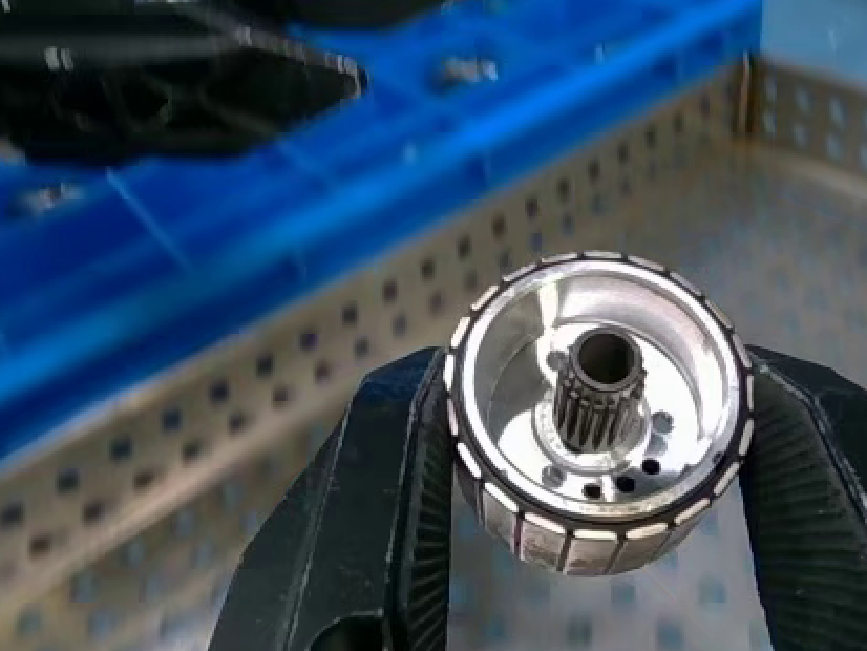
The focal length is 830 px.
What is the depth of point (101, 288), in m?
0.283
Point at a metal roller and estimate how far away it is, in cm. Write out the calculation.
Pixel: (599, 414)
Opposite edges: (585, 252), (619, 572)
Size in pixels = √((619 - 585)² + (572 - 252)²) = 322 px
Actual size ≈ 3.4 cm
Depth = focal length · actual size / size in pixels = 830 · 3.4 / 322 = 8.8 cm
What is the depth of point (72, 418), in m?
0.217
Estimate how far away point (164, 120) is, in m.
0.139
